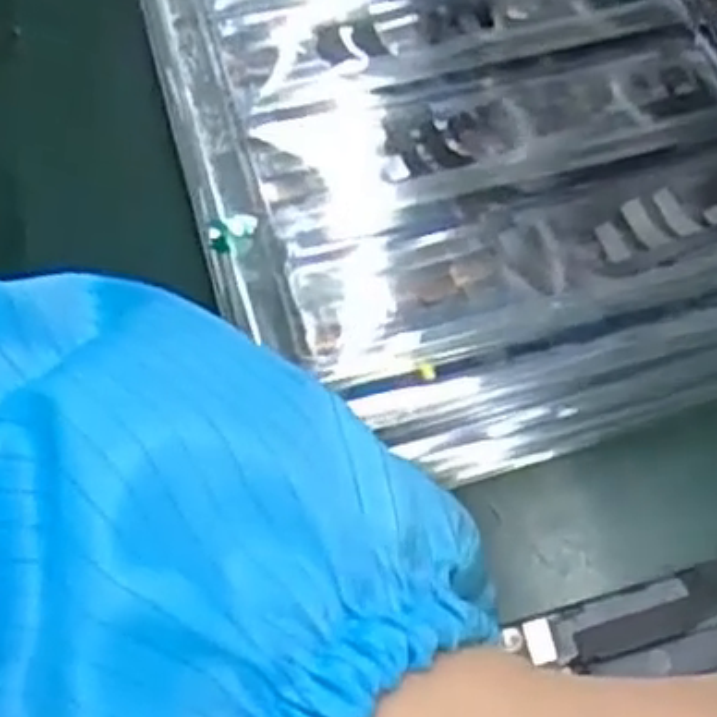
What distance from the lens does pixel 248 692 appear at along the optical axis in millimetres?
171

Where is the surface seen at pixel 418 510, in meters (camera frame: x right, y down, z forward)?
(0.011, 0.027, 0.205)

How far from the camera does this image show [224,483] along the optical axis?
0.18 m

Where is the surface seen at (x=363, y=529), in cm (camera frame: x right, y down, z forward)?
(0.1, 2.8, 19.2)

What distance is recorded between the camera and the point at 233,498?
184 mm

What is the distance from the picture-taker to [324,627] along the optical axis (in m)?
0.18

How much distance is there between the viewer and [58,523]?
17.3cm

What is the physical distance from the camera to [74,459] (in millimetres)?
179

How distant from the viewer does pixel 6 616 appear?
193mm

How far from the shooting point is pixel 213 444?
18.7 centimetres

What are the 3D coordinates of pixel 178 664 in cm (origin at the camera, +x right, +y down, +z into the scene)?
(-2.5, 4.4, 16.9)

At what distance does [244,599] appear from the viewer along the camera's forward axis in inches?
6.95
